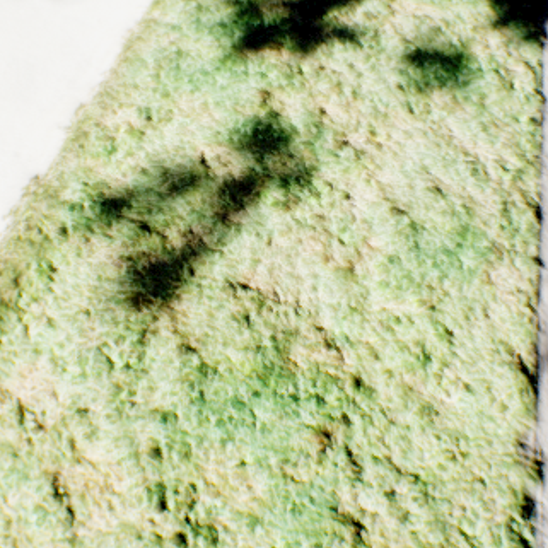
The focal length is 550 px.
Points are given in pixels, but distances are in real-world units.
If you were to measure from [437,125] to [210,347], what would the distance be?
1.39 meters

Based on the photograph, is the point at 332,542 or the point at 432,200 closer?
the point at 332,542

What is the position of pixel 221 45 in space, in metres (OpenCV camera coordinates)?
(-0.24, -1.06, 2.37)

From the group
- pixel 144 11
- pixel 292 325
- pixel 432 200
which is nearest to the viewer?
pixel 292 325

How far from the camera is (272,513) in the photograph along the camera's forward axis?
176 centimetres

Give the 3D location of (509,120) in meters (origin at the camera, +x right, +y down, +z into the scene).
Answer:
(1.09, -0.72, 2.43)

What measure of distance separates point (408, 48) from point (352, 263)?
47.4 inches

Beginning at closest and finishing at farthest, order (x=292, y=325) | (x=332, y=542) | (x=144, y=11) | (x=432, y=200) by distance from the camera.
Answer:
(x=332, y=542)
(x=292, y=325)
(x=432, y=200)
(x=144, y=11)

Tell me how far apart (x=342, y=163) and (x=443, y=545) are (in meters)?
1.34

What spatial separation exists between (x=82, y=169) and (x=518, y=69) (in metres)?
2.11

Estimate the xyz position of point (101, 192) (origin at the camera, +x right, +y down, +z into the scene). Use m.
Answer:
(-0.65, -0.32, 2.04)

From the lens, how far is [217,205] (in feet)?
6.84

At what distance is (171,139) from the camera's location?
2163mm

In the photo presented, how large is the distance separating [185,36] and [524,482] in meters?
2.17

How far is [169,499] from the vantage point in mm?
1738

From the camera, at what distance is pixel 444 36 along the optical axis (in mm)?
2582

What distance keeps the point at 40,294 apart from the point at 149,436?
1.94ft

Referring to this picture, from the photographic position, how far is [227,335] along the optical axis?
192 cm

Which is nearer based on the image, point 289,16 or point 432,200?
point 432,200

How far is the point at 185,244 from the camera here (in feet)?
6.61

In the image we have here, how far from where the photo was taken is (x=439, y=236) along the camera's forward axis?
7.10 feet

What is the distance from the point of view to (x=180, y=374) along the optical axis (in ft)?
6.10

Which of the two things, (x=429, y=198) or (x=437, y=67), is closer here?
(x=429, y=198)
